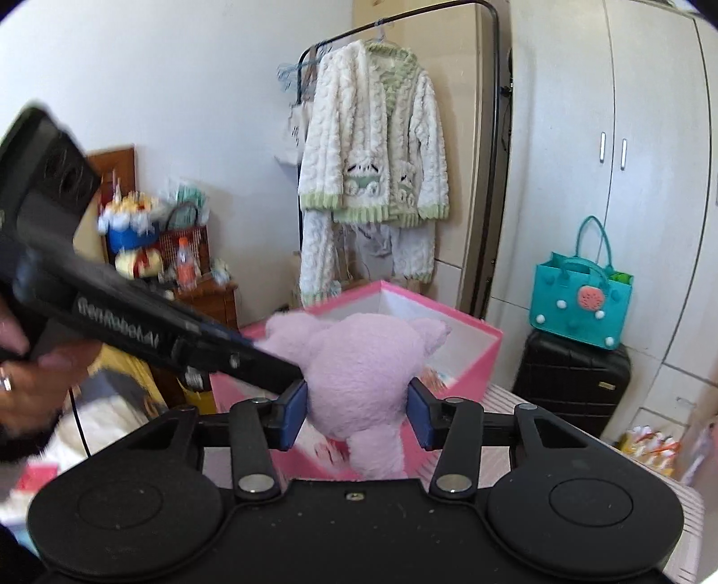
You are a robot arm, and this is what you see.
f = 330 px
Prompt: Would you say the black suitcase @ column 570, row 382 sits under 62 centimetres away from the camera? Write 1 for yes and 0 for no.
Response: 0

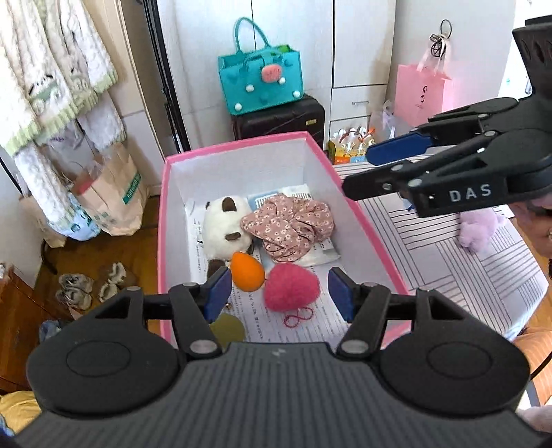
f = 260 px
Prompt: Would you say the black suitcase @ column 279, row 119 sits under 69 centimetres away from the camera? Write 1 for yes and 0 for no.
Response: 0

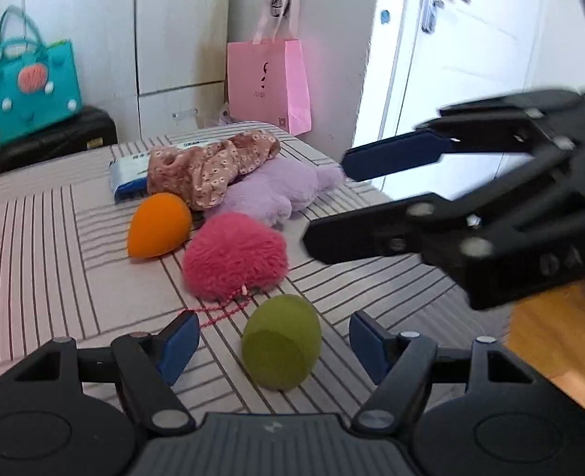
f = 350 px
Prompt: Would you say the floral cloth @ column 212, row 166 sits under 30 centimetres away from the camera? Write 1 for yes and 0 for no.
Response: 1

